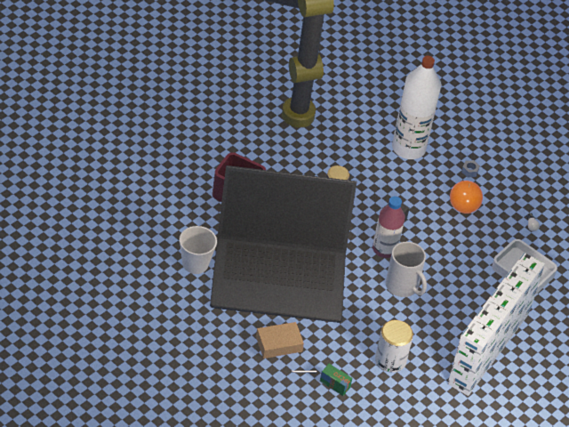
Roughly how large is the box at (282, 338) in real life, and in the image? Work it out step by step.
Actual size ≈ 10.2 cm
Edge pixels: (258, 343), (301, 336)
Size in the image = √((301 − 258)² + (343 − 336)²) = 44 px
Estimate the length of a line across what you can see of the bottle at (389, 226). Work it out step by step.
Actual size ≈ 5.9 cm
Edge pixels: (377, 224), (401, 229)
Size in the image = √((401 − 377)² + (229 − 224)²) = 25 px
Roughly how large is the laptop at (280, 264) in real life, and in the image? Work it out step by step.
Actual size ≈ 33.9 cm
Edge pixels: (275, 315), (291, 174)
Size in the image = √((291 − 275)² + (315 − 174)²) = 142 px
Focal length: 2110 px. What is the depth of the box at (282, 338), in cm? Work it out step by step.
Depth = focal length × actual size / size in the image = 2110 × 10.2 / 44 = 489.1 cm
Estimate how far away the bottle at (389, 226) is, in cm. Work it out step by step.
Depth = focal length × actual size / size in the image = 2110 × 5.9 / 25 = 498.0 cm
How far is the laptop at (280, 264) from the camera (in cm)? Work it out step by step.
Depth = focal length × actual size / size in the image = 2110 × 33.9 / 142 = 503.7 cm
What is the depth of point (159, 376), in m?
4.802
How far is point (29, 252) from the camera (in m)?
4.999
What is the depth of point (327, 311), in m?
4.963
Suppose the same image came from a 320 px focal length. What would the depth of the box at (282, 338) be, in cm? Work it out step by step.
Depth = focal length × actual size / size in the image = 320 × 10.2 / 44 = 74.2 cm
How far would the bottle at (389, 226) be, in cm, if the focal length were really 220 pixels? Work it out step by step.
Depth = focal length × actual size / size in the image = 220 × 5.9 / 25 = 51.9 cm
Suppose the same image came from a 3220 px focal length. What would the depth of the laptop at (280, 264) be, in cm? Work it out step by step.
Depth = focal length × actual size / size in the image = 3220 × 33.9 / 142 = 768.7 cm
